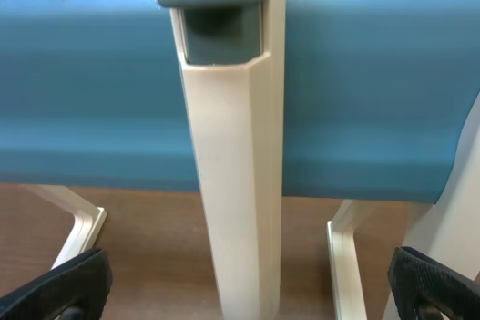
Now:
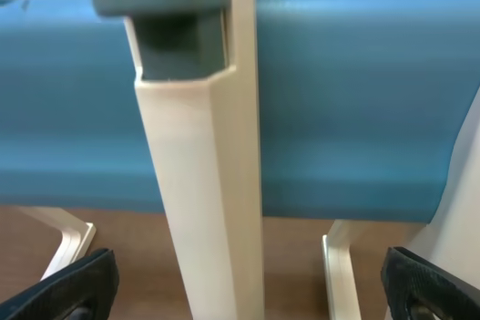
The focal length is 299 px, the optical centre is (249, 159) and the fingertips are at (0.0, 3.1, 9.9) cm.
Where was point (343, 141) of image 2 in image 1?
[358, 124]
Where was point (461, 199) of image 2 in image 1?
[466, 180]
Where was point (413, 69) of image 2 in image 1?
[425, 59]
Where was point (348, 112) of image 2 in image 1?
[363, 97]
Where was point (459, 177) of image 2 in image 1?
[465, 161]
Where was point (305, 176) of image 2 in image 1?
[321, 156]
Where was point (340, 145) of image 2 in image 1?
[354, 128]
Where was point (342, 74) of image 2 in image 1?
[360, 61]
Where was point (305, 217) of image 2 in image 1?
[319, 197]
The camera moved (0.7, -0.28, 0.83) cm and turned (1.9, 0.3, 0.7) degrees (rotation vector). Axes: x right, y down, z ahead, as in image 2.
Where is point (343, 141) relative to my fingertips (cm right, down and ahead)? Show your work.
Match in image 1: (358, 124)
Lens distortion: small
With the camera's turn undone = (358, 124) rotated by (-1.9, -0.3, -0.7) degrees = (355, 133)
Parallax in x = 355 − 343 = 12 px
Pixels from centre = 355 − 249 = 106 px
Depth = (focal length × move right − pixels from centre × move ahead) / parallax = (299 × 0.7 − 106 × 0.83) / 12 = (209.3 − 87.98) / 12 = 121.32 / 12 = 10.1 cm
Right of the camera = (x − centre x) × depth / focal length = (343 − 249) × 10.1 / 299 = 3.2 cm
Down from the camera = (y − centre y) × depth / focal length = (141 − 159) × 10.1 / 299 = -0.6 cm
From the fingertips = (right, down, depth) − fingertips = (3.2, -0.6, 10.1) − (0.0, 3.1, 9.9) = (3.2, -3.7, 0.2) cm
Between the fingers? no
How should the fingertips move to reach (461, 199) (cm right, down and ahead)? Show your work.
Match in image 1: (466, 180)
Lens distortion: small
With the camera's turn undone = (466, 180) rotated by (-1.9, -0.3, -0.7) degrees = (465, 187)
Parallax in y = 187 − 199 = -12 px
Pixels from centre = 187 − 159 = 28 px
Depth = (focal length × move down − pixels from centre × move ahead) / parallax = (299 × (-0.28) − 28 × 0.83) / (-12) = (-83.72 − 23.24) / (-12) = -106.96 / (-12) = 8.9 cm
Right of the camera = (x − centre x) × depth / focal length = (461 − 249) × 8.9 / 299 = 6.3 cm
Down from the camera = (y − centre y) × depth / focal length = (199 − 159) × 8.9 / 299 = 1.2 cm
From the fingertips = (right, down, depth) − fingertips = (6.3, 1.2, 8.9) − (0.0, 3.1, 9.9) = (6.3, -1.9, -1.0) cm
Between the fingers? no
